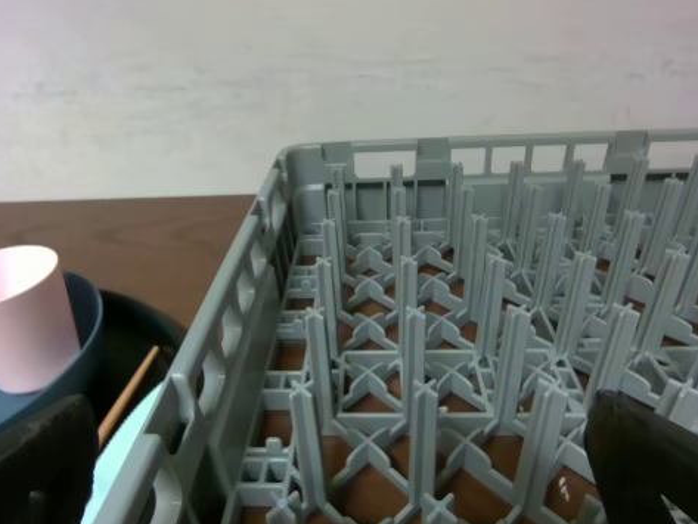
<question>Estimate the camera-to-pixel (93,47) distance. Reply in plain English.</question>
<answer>It's about 0.544 metres away.</answer>
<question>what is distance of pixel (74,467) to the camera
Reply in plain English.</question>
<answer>I'd say 0.088 metres.</answer>
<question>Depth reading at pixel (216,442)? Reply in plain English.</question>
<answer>It's about 0.226 metres away.</answer>
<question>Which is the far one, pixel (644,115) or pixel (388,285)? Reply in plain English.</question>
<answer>It's pixel (644,115).</answer>
